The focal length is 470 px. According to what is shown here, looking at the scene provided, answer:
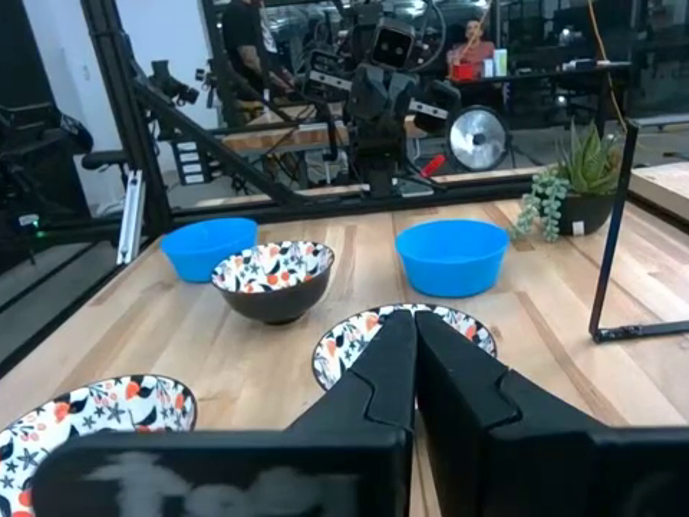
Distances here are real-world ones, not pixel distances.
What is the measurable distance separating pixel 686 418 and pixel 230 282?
15.77 inches

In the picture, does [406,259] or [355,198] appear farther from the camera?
[355,198]

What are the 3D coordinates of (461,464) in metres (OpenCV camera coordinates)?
(0.018, 0.032, 0.071)

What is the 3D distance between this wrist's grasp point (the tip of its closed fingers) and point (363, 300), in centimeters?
38.2

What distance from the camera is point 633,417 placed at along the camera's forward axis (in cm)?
29.6

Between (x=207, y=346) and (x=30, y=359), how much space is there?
0.172m

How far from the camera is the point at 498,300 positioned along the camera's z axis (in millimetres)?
453

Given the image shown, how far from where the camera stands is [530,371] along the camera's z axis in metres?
0.352

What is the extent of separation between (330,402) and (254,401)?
1.056ft

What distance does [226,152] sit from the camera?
725 millimetres

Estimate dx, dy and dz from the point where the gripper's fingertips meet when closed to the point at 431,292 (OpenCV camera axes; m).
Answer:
(0.071, 0.016, 0.365)

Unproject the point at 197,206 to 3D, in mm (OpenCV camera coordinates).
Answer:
(-263, -95, 861)

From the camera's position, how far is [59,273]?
3.008 metres

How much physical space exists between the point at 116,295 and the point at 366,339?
0.369 metres

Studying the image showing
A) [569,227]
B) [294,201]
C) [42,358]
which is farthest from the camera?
[294,201]

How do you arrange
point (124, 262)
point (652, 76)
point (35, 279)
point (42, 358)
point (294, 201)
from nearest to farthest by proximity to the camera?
point (42, 358)
point (124, 262)
point (294, 201)
point (35, 279)
point (652, 76)

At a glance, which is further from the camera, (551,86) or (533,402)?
(551,86)

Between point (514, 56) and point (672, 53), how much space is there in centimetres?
142.6

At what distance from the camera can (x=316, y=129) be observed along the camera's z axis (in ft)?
5.598

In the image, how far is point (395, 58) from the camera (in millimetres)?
549

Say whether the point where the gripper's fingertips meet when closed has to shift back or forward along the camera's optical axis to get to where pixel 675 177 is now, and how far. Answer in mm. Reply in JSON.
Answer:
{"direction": "forward", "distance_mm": 161}

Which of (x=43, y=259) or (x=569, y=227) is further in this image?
(x=43, y=259)

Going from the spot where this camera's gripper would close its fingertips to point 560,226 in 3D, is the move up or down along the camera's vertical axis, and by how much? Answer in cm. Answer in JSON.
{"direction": "up", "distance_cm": 5.8}

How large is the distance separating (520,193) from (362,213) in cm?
25.5

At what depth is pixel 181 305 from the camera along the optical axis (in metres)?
0.534

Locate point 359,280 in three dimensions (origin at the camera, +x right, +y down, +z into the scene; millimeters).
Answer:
(18, 25, 533)

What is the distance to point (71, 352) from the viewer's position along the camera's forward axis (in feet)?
1.541
